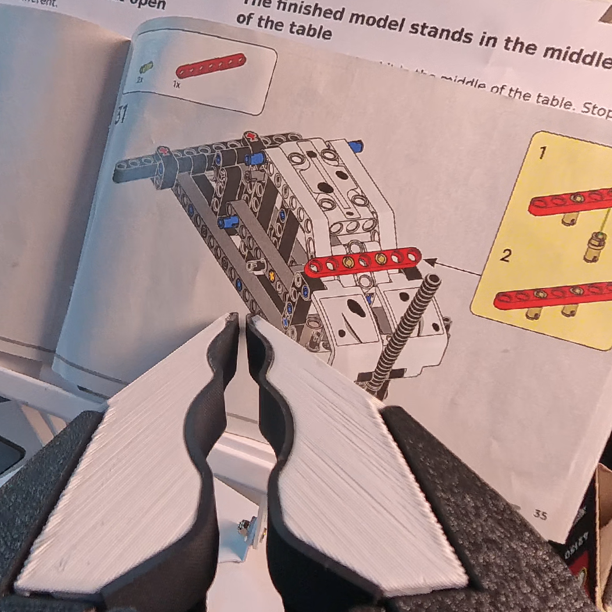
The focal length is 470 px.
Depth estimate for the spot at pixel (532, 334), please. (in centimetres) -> 15.6 cm.
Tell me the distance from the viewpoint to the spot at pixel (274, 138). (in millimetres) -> 157 mm.
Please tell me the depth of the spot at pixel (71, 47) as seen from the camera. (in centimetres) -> 17.4 cm.
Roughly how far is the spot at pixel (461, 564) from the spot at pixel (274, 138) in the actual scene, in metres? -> 0.132 m.
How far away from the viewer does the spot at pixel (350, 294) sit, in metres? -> 0.156 m.
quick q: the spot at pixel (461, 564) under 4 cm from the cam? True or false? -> False.
